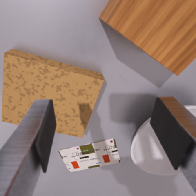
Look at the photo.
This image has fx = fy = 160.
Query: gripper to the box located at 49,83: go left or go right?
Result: In the photo, the box located at 49,83 is found to the left of the gripper.
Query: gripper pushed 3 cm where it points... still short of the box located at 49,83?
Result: Yes
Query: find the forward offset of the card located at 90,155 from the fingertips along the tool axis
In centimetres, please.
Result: For the fingertips to be even with the card located at 90,155, the arm must advance 8.3 cm.
